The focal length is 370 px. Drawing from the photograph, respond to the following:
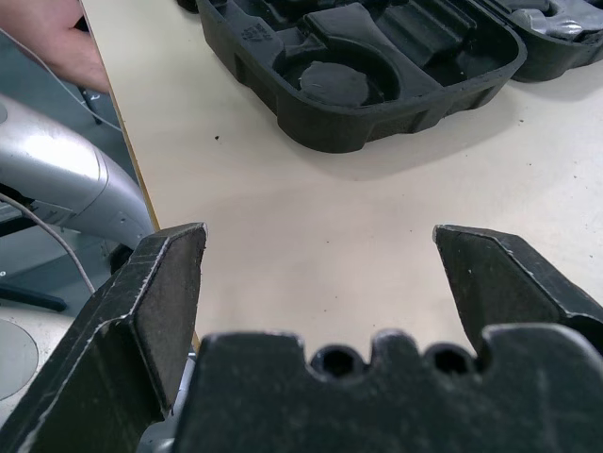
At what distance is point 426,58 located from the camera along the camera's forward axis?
20.0 cm

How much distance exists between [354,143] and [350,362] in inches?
4.78

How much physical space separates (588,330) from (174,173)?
0.138 metres

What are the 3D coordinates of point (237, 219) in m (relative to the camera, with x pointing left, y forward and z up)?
(0.023, 0.142, 0.001)

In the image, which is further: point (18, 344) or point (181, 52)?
point (18, 344)

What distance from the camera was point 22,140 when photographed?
32.8cm

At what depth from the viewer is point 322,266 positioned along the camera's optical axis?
0.443 feet

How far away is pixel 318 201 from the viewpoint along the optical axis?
152mm

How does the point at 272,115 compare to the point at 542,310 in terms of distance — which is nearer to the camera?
the point at 542,310

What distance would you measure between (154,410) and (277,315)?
0.058 m

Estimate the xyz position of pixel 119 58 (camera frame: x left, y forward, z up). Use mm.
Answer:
(91, 188, 83)

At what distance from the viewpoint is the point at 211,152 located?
16.0 centimetres

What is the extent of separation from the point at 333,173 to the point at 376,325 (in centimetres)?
6.7

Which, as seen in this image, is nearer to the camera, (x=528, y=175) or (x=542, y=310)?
(x=542, y=310)

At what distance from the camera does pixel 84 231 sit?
43.0cm

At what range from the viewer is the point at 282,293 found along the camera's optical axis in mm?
127

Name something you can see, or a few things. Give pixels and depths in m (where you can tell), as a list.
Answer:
- person (57, 38)
- case (377, 75): 0.174 m

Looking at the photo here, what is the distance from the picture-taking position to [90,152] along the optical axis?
395 millimetres
